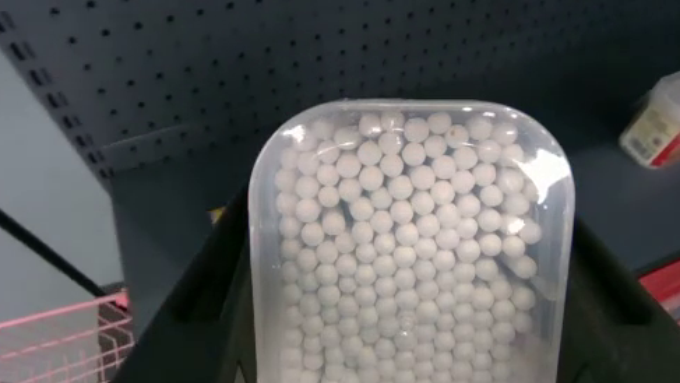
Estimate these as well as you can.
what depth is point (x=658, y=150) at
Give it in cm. approximately 46 cm
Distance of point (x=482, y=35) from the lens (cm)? approximately 51 cm
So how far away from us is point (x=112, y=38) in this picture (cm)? approximately 37 cm
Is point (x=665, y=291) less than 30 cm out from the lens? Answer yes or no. no
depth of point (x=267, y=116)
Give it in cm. approximately 49 cm
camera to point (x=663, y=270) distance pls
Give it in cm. approximately 40 cm
